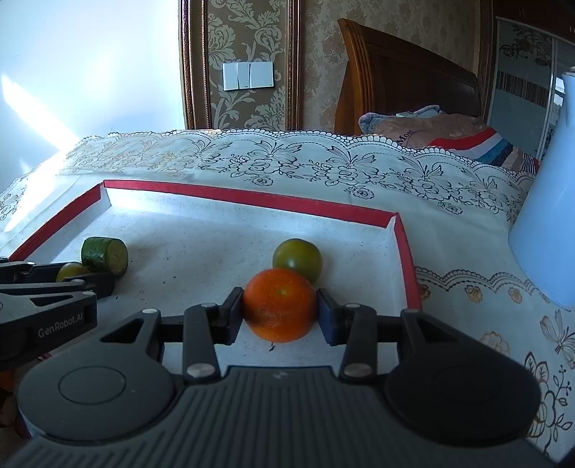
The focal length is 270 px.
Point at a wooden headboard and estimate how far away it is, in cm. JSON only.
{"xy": [392, 75], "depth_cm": 97.7}
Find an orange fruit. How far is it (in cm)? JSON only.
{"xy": [280, 306], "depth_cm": 12.1}
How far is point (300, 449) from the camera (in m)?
0.035
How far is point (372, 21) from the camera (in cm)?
90.2
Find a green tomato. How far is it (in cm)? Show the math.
Pixel: (298, 255)
Endpoints: (276, 248), (322, 267)
Size in pixels = √((322 − 276)² + (267 − 248)²) = 50 px
Actual size ≈ 3.3 cm
Depth = focal length × actual size ÷ size in pixels = 270 × 3.3 ÷ 50 = 17.8 cm
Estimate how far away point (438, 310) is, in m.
0.164
